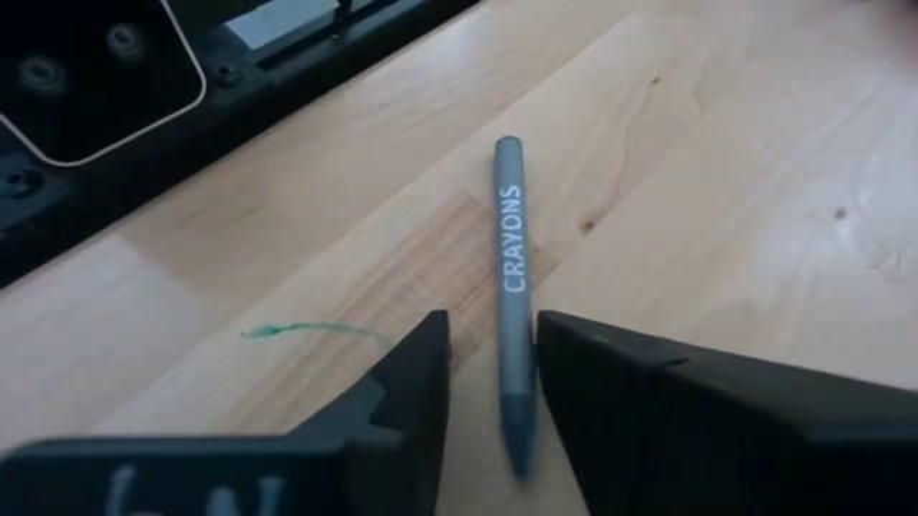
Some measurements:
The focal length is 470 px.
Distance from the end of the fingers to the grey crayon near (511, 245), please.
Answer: 23 millimeters
